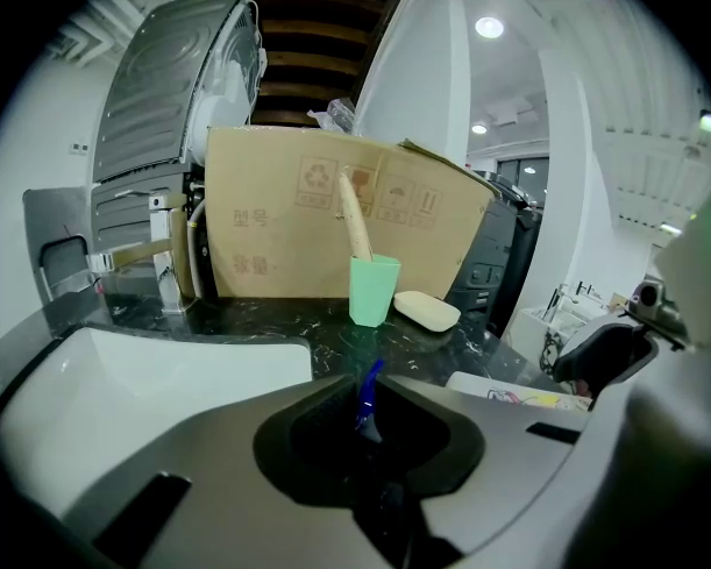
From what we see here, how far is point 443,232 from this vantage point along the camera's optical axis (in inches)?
12.06

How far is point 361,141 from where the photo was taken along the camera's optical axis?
8.05 inches

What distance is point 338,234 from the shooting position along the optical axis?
0.27 meters

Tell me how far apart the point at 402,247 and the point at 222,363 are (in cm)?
31.4

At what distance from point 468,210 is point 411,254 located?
148mm

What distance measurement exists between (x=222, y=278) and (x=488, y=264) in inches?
41.56

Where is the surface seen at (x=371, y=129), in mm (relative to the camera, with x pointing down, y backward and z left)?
(-1149, -1057, -111)

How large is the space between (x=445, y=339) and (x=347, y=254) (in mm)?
199

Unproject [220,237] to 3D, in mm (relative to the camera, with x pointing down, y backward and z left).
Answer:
(-73, -234, 211)

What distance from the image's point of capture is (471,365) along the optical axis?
6.97 inches

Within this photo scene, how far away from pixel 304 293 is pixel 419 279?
23.2cm

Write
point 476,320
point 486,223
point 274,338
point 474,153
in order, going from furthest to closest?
point 474,153 → point 476,320 → point 486,223 → point 274,338

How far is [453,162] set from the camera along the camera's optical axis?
235 millimetres

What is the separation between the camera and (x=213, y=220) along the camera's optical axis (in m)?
0.22

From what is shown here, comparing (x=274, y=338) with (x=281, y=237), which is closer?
(x=274, y=338)

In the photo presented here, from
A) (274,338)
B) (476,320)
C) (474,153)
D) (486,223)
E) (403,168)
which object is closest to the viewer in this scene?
(274,338)

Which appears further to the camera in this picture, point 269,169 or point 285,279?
point 285,279

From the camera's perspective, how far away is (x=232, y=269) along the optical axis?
0.26m

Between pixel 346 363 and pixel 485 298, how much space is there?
1022 millimetres

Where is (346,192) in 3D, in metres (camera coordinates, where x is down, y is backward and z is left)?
(-0.108, -0.193, 0.011)

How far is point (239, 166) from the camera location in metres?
0.19

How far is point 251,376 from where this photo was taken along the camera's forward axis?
15.8 cm
